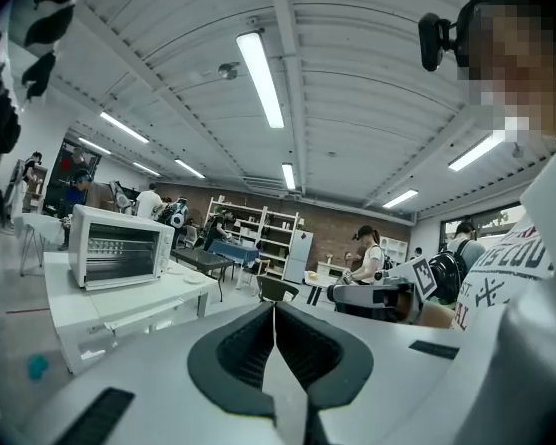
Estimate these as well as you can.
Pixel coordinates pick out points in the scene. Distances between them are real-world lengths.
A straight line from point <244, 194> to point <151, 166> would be 12.0 ft long.
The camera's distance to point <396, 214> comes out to 13.9 ft.
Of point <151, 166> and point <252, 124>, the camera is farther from point <151, 166>.
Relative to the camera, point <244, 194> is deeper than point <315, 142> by 8.4 ft.
